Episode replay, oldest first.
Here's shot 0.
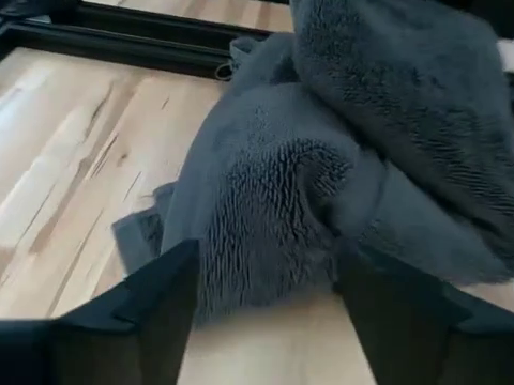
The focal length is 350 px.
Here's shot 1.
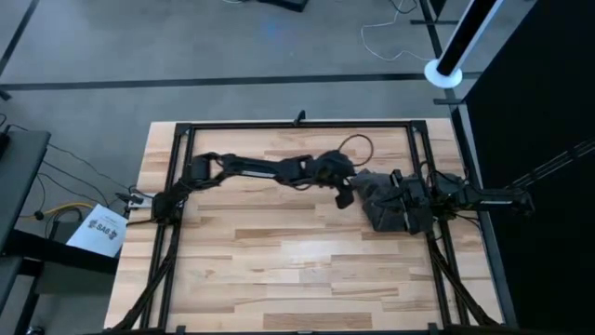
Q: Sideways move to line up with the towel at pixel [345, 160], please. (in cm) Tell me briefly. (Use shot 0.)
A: Around 3.8 cm right.
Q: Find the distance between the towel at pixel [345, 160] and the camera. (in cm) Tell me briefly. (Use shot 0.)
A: Maybe 15.9 cm.
